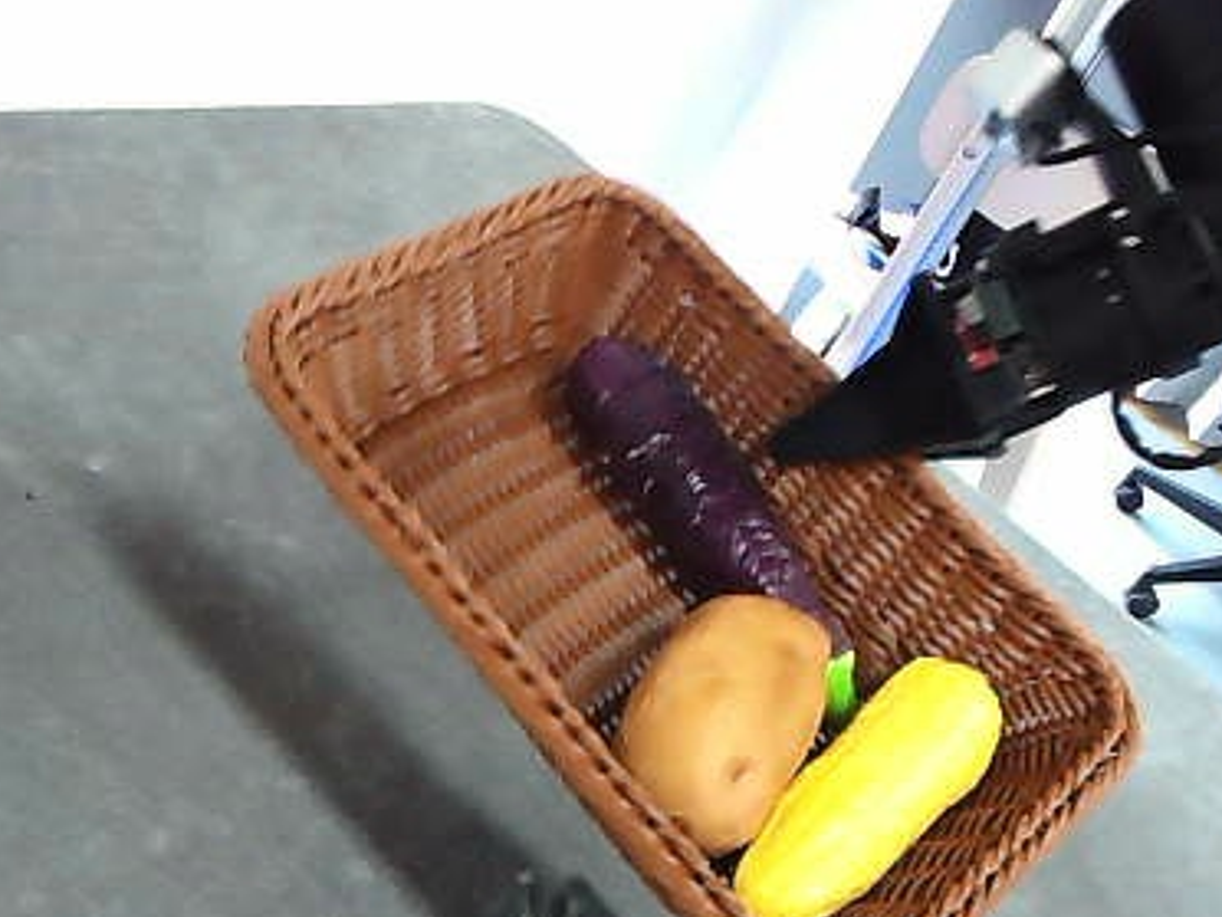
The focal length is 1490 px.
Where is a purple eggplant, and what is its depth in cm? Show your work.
Pixel: (688, 478)
Edges: (673, 557), (761, 493)
Size in the image = sqrt((761 - 673)^2 + (557 - 493)^2) = 109 px
Real size: about 4.3 cm
Depth = focal length * real size / size in the image = 1490 * 4.3 / 109 = 58.8 cm
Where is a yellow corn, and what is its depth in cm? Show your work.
Pixel: (872, 790)
Edges: (821, 750), (914, 843)
Size in the image = sqrt((914 - 821)^2 + (843 - 750)^2) = 132 px
Real size: about 4.5 cm
Depth = focal length * real size / size in the image = 1490 * 4.5 / 132 = 50.8 cm
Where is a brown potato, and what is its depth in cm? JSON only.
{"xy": [724, 718], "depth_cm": 50.2}
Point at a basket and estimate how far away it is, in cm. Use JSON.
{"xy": [431, 396], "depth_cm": 58.3}
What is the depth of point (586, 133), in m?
1.254
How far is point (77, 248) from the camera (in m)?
0.770
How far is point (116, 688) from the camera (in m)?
0.565
